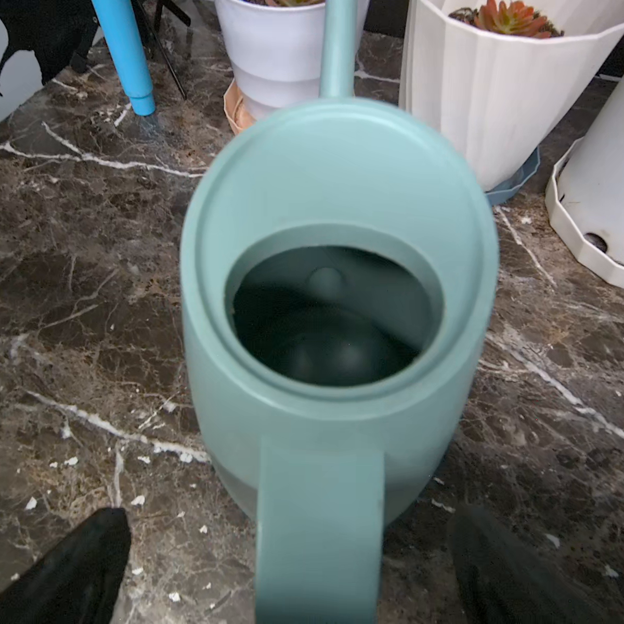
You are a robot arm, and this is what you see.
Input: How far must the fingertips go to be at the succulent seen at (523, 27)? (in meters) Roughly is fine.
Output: 0.33 meters.
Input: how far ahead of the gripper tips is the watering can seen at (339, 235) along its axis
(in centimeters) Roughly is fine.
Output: 3 centimeters.
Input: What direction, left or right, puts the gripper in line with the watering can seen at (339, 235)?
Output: Right.
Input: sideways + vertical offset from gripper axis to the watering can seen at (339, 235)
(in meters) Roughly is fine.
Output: 0.01 meters to the right / 0.07 meters up.
